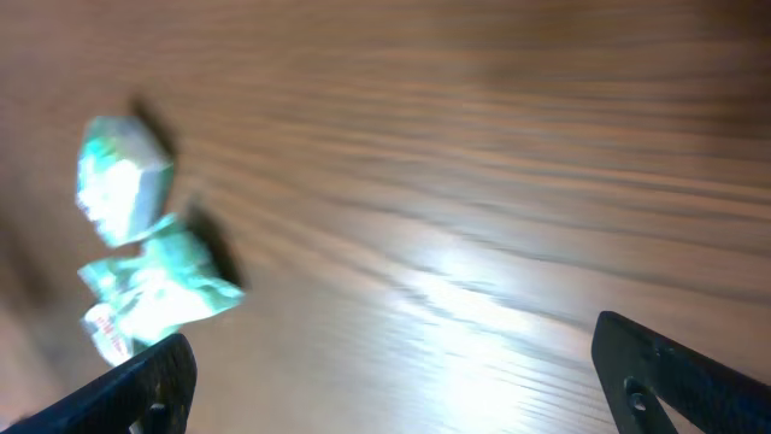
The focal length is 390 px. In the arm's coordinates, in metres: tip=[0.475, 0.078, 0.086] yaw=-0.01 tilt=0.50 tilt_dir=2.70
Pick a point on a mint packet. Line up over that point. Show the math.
Mint packet: at (162, 289)
Going straight down, the gripper lands at: (474, 251)
Error right in the picture ≈ -0.195 m
Error up in the picture ≈ -0.049 m
Picture right, in the arm's axes = (cos(yaw), sin(yaw)) = (cos(-0.01), sin(-0.01)) = (1.000, -0.010)
Picture up, in the arm's axes = (-sin(yaw), cos(yaw)) = (0.010, 1.000)
Move = error right × picture right + error up × picture up = -0.195 × (1.000, -0.010) + (-0.049) × (0.010, 1.000) = (-0.195, -0.047) m
Target = tip + move = (0.475, 0.078) + (-0.195, -0.047) = (0.280, 0.031) m
Distance to move = √((-0.195)² + (-0.047)²) = 0.201 m
Lined up before the move (within 0.02 m)? 0.201 ≥ 0.02, so no
